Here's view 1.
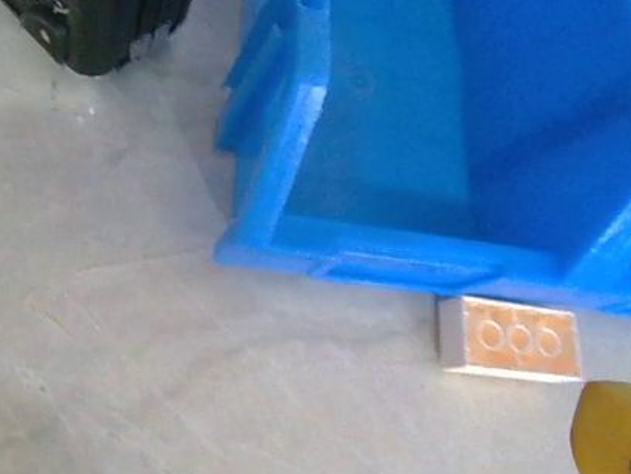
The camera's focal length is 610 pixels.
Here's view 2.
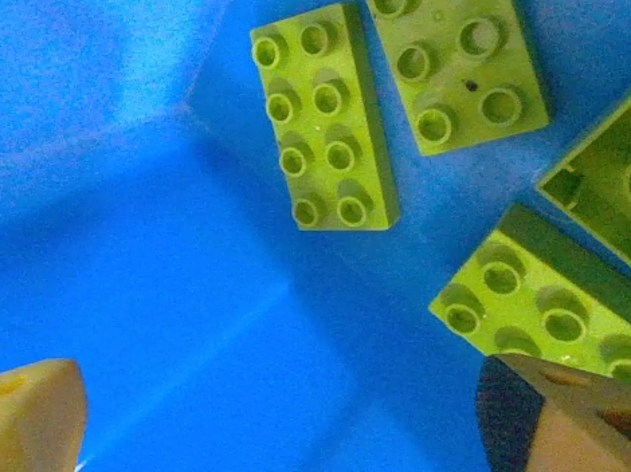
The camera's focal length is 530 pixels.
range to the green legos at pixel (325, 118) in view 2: 15.2 centimeters
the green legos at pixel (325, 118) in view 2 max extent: 6.2 centimeters
